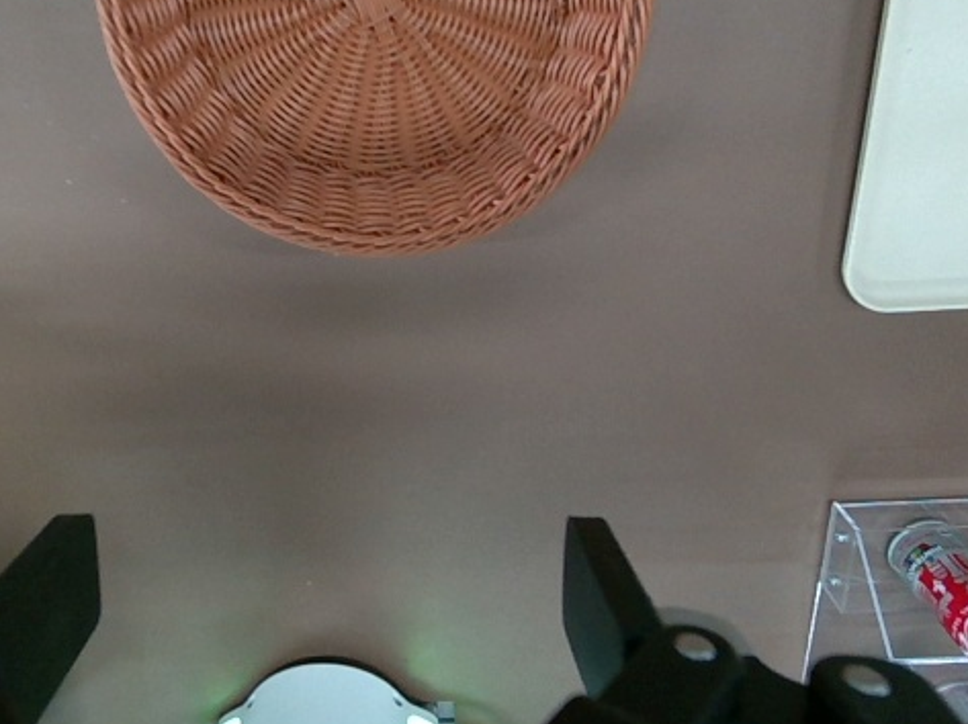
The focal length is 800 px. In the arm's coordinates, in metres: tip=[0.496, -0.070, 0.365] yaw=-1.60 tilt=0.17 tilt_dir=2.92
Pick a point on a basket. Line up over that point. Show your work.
Basket: at (350, 213)
Where the gripper would land: (391, 173)
Gap right in the picture ≈ -0.023 m
Gap up in the picture ≈ -0.020 m
Picture right, in the arm's axes = (cos(yaw), sin(yaw)) = (cos(-1.60), sin(-1.60)) = (-0.029, -1.000)
Picture up, in the arm's axes = (-sin(yaw), cos(yaw)) = (1.000, -0.029)
Move = gap right × picture right + gap up × picture up = -0.023 × (-0.029, -1.000) + (-0.020) × (1.000, -0.029) = (-0.019, 0.024) m
Goal = tip + move = (0.496, -0.070) + (-0.019, 0.024) = (0.477, -0.046) m
Distance to move = √((-0.019)² + 0.024²) = 0.031 m
Already lined up (within 0.02 m)? 0.031 ≥ 0.02, so no
